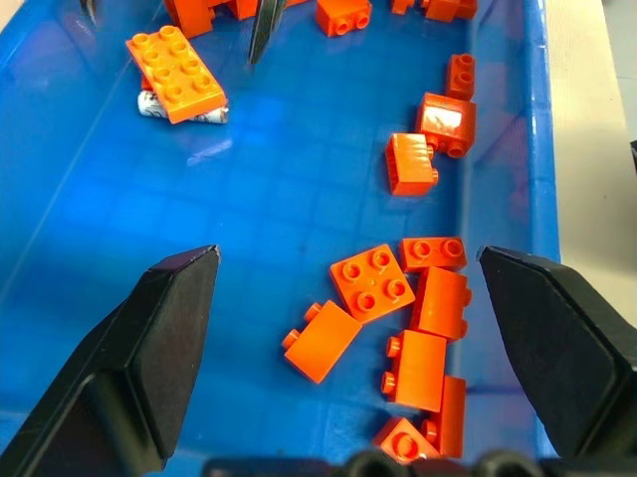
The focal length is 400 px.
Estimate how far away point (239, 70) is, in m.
0.228
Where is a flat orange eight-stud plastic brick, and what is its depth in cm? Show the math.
Pixel: (176, 76)
Opposite edges: (151, 88), (200, 58)
Size in the image = √((200 − 151)² + (88 − 58)²) = 57 px
Physical size ≈ 2.9 cm
Depth = focal length × physical size / size in the image = 400 × 2.9 / 57 = 20.4 cm
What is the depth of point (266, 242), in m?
0.187
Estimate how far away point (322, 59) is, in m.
0.236
